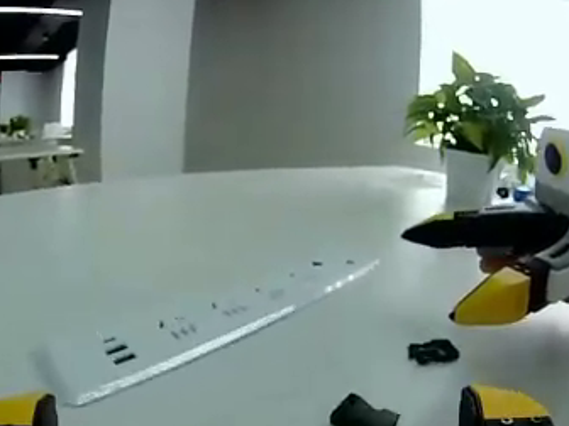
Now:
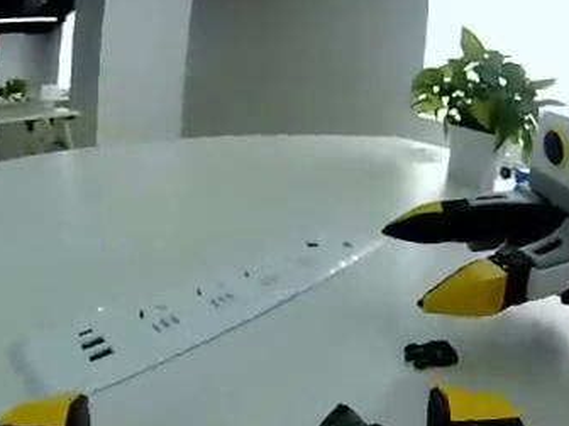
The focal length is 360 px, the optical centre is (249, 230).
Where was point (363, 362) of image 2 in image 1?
[369, 360]
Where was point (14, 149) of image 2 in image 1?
[18, 185]
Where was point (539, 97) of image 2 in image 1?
[530, 114]
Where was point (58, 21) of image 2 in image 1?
[59, 58]
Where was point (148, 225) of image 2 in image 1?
[160, 249]
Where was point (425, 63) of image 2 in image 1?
[419, 90]
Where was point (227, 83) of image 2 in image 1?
[227, 119]
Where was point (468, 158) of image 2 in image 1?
[464, 180]
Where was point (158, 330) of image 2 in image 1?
[177, 337]
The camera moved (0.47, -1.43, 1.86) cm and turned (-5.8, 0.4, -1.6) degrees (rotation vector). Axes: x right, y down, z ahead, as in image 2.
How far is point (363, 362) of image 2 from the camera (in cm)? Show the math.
Same point in image 1: (369, 360)
Lens distortion: too large to triangulate
Depth by eye ≈ 18.1 cm
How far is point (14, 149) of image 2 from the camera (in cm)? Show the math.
Same point in image 1: (18, 185)
Lens distortion: too large to triangulate
Depth by eye ≈ 330.5 cm
